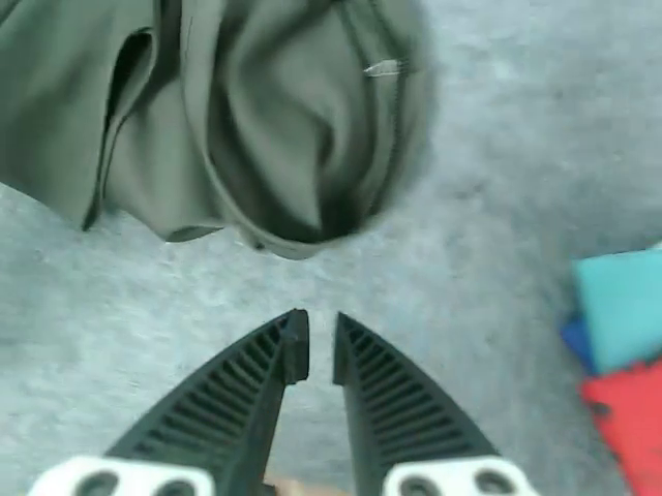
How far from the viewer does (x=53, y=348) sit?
24.6 cm

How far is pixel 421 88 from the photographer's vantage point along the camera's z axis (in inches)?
9.31

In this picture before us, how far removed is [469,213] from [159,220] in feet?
0.494

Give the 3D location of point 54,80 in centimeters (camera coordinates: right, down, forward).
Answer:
(-12.1, -7.1, 19.8)

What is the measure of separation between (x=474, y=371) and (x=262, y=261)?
0.128 meters

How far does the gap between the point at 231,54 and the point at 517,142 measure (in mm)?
147

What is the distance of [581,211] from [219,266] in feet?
0.626

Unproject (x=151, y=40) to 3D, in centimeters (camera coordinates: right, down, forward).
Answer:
(-6.9, -7.5, 17.0)

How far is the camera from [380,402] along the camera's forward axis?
9.7 centimetres

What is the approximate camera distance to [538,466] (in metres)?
0.259

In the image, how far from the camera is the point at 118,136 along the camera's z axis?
0.186 m

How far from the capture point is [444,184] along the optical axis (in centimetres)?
24.2

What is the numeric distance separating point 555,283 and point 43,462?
0.951 ft

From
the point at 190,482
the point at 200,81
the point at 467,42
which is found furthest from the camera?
the point at 467,42

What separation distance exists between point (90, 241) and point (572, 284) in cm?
25.3

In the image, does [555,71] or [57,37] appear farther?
[555,71]

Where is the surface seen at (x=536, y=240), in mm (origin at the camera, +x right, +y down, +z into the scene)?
(102, -4, 245)

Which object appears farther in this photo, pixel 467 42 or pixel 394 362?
pixel 467 42

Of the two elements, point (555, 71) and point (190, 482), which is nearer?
point (190, 482)

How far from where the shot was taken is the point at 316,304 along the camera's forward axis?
247 millimetres

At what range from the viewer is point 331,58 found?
22.5cm

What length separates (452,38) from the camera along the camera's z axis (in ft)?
0.771

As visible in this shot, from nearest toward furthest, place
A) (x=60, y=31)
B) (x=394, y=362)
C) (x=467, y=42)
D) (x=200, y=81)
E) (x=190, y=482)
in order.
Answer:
(x=190, y=482) < (x=394, y=362) < (x=200, y=81) < (x=60, y=31) < (x=467, y=42)
